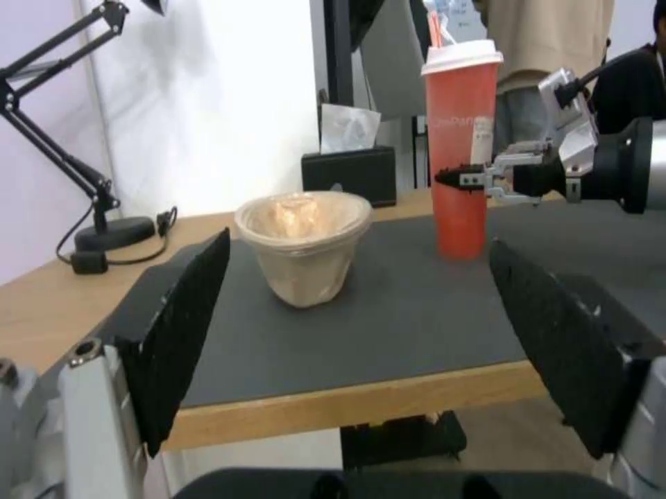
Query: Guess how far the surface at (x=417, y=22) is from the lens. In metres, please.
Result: 1.805m from the camera.
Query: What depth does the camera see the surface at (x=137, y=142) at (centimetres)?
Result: 84.9cm.
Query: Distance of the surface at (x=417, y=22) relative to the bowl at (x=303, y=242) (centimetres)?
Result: 183.6cm or so.
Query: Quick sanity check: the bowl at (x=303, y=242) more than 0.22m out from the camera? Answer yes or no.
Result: Yes
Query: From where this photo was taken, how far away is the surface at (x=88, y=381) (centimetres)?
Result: The camera is 6.6cm from the surface at (x=88, y=381).
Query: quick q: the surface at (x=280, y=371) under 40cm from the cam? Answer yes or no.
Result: Yes
